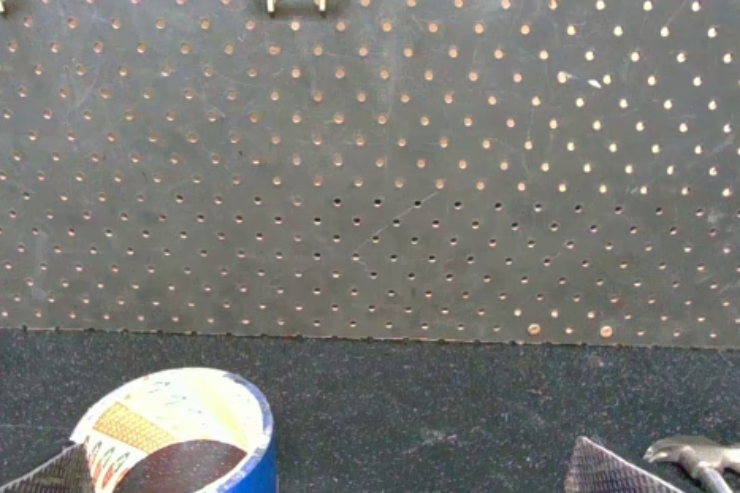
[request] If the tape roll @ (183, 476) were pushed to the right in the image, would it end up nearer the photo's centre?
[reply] Yes
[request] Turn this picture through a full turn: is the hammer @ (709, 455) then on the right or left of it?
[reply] Right
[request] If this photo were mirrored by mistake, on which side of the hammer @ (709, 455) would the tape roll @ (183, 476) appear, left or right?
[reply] Right
